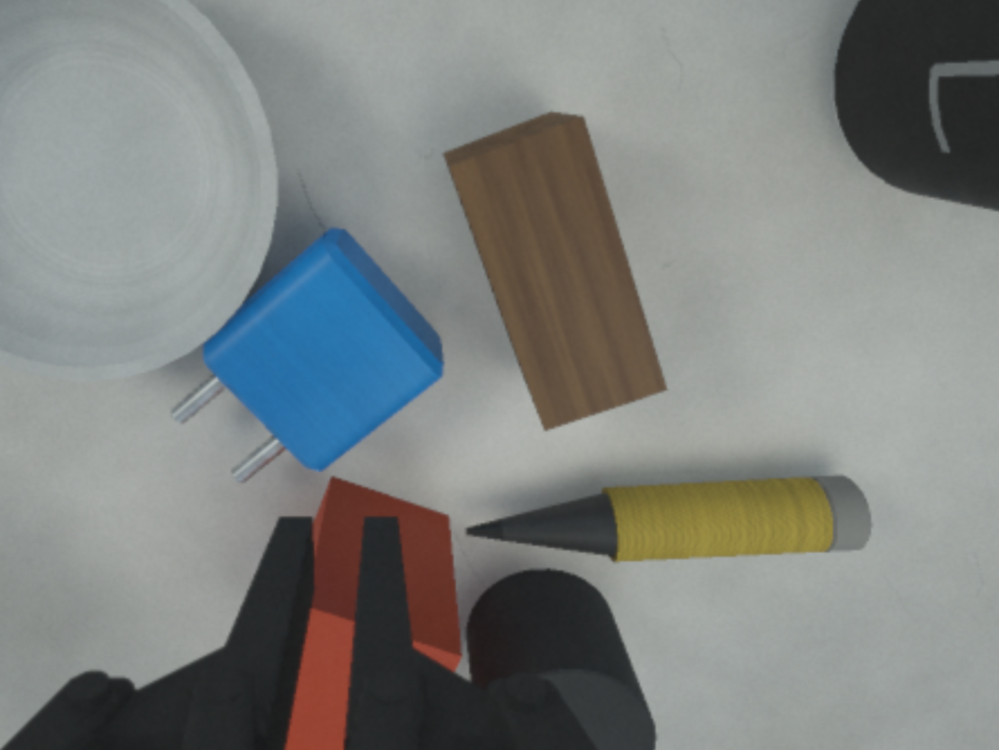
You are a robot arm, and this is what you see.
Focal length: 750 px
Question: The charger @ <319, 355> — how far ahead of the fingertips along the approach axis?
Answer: 1.1 in.

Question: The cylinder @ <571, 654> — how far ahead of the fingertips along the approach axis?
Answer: 0.9 in.

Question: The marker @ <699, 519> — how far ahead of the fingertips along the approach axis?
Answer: 1.5 in.

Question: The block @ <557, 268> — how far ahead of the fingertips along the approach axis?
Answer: 0.8 in.

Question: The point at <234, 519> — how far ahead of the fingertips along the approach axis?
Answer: 2.1 in.

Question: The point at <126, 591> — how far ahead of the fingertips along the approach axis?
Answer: 2.2 in.

